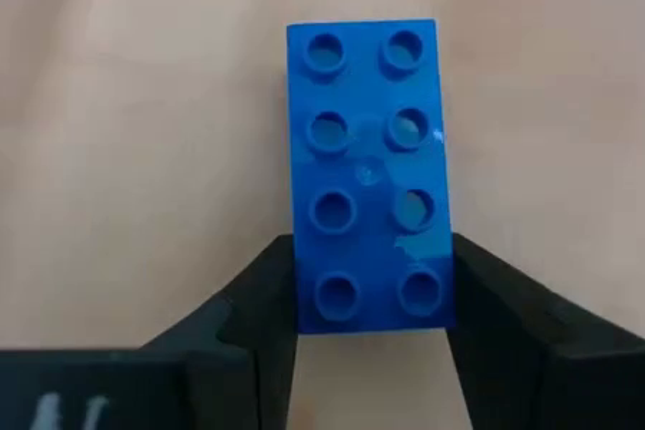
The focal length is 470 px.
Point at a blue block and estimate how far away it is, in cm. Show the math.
Location: (367, 152)
Edges: (363, 22), (376, 330)
Size in pixels = √((376 - 363)² + (330 - 22)²) = 308 px
True size ≈ 6.3 cm
Depth = focal length × true size / size in pixels = 470 × 6.3 / 308 = 9.6 cm
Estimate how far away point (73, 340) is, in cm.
10.3
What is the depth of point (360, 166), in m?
0.095
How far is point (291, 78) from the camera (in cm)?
9.7
